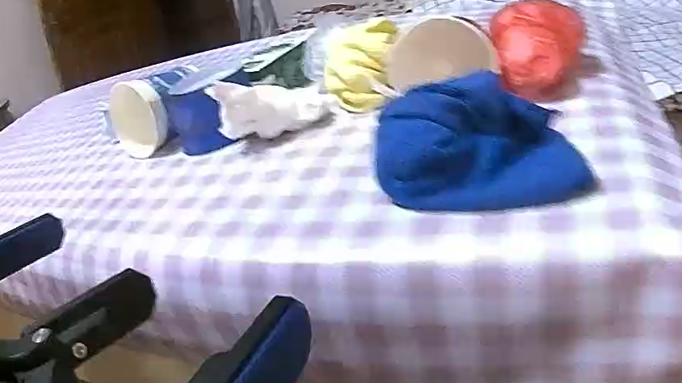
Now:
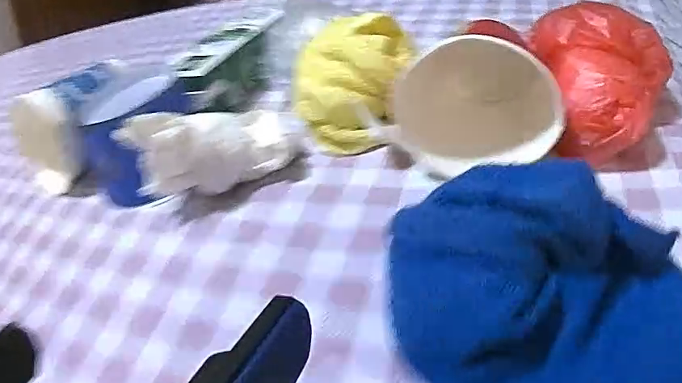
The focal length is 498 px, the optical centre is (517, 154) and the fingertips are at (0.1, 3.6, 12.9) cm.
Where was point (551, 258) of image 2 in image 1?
[470, 124]
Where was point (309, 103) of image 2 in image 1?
[334, 77]
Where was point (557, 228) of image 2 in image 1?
[470, 102]
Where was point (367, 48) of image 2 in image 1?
[374, 41]
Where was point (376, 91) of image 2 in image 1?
[381, 67]
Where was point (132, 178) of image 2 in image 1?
[212, 126]
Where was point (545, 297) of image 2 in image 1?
[464, 142]
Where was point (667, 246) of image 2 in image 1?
[548, 118]
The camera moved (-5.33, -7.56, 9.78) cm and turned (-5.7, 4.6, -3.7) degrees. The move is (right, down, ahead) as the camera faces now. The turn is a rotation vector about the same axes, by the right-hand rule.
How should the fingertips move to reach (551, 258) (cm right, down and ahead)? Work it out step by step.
In image 1: (470, 124)
Lens distortion: small
Corrected for the turn = (470, 124) rotated by (5.7, -4.6, 3.7) degrees = (432, 69)
Shift in y = 69 - 258 = -189 px
Pixels from centre = 69 - 154 = -85 px
Depth = (focal length × move down - pixels from centre × move ahead) / shift = (498 × (-7.56) - (-85) × 9.78) / (-189) = (-3764.88 - (-831.3)) / (-189) = -2933.58 / (-189) = 15.5 cm
Right of the camera = (x - centre x) × depth / focal length = (551 - 517) × 15.5 / 498 = 1.1 cm
Down from the camera = (y - centre y) × depth / focal length = (258 - 154) × 15.5 / 498 = 3.2 cm
From the fingertips = (right, down, depth) - fingertips = (1.1, 3.2, 15.5) - (0.1, 3.6, 12.9) = (1.0, -0.4, 2.6) cm
Is that point where the fingertips would close? no
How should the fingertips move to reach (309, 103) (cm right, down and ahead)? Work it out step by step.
In image 1: (334, 77)
Lens distortion: large, but it has little effect on this depth
Corrected for the turn = (334, 77) rotated by (5.7, -4.6, 3.7) degrees = (290, 8)
Shift in y = 8 - 103 = -95 px
Pixels from centre = 8 - 154 = -146 px
Depth = (focal length × move down - pixels from centre × move ahead) / shift = (498 × (-7.56) - (-146) × 9.78) / (-95) = (-3764.88 - (-1427.88)) / (-95) = -2337 / (-95) = 24.6 cm
Right of the camera ≈ -11.0 cm
Down from the camera ≈ -2.7 cm
From the fingertips = (right, down, depth) - fingertips = (-11.0, -2.7, 24.6) - (0.1, 3.6, 12.9) = (-11.1, -6.3, 11.7) cm
Is that point where the fingertips would close? no
